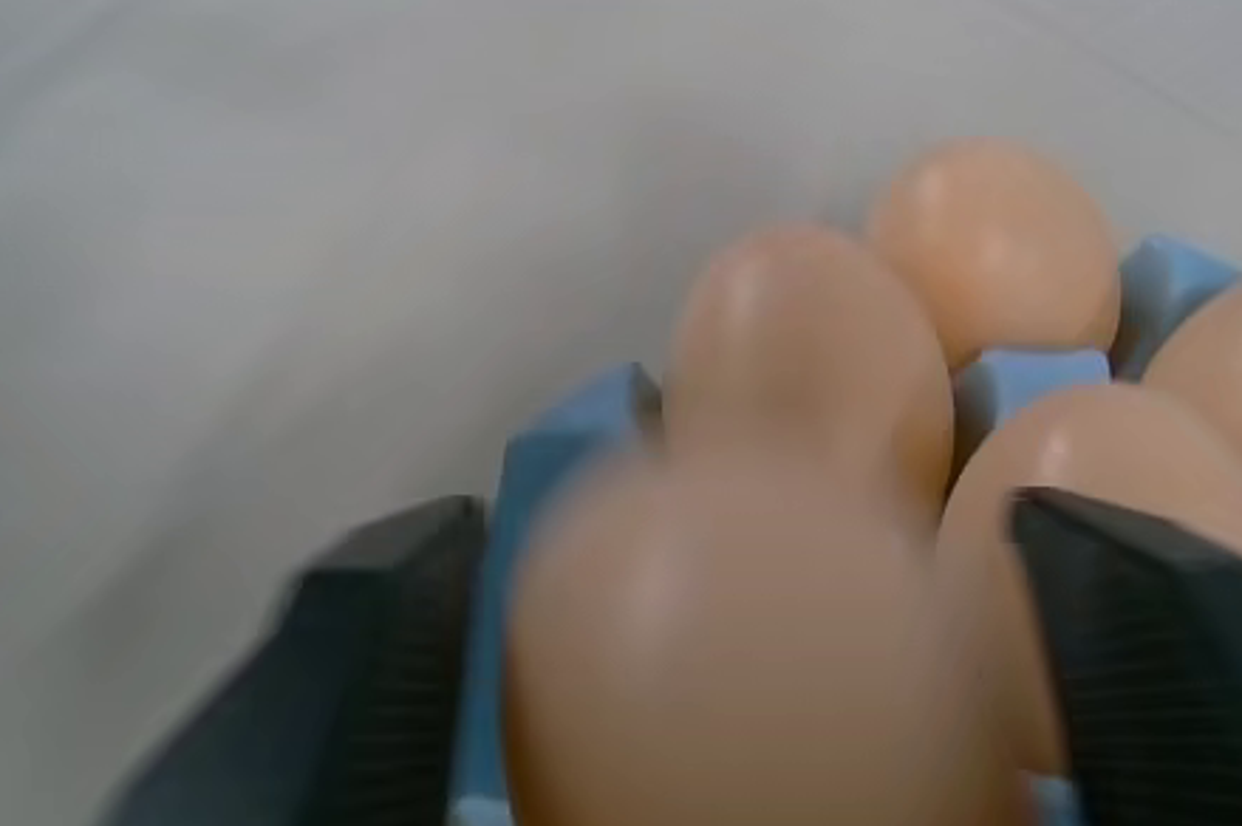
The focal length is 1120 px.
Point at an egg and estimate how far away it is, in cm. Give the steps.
Position in the image: (997, 239)
Endpoints: (937, 151), (1064, 349)
Span in pixels = sqrt((1064 - 937)^2 + (349 - 151)^2) = 235 px
Physical span ≈ 3.7 cm
Depth = focal length * physical span / span in pixels = 1120 * 3.7 / 235 = 17.6 cm
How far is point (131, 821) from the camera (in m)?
0.06
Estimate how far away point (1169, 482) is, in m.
0.13
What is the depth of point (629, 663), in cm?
7.8
